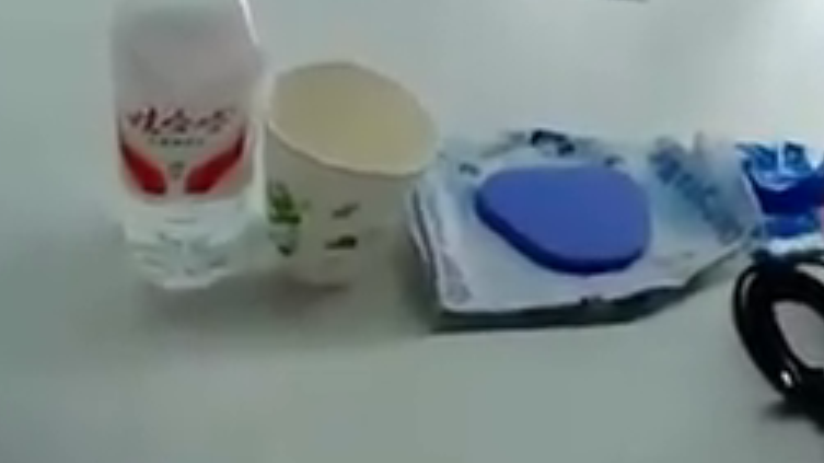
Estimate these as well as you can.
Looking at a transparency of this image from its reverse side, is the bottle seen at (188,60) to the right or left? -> right
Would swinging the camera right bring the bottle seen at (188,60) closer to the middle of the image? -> no
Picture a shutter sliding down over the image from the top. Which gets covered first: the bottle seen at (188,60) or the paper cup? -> the bottle
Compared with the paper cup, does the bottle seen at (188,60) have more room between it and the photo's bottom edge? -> yes
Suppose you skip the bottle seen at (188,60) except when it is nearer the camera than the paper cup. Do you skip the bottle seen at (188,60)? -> no
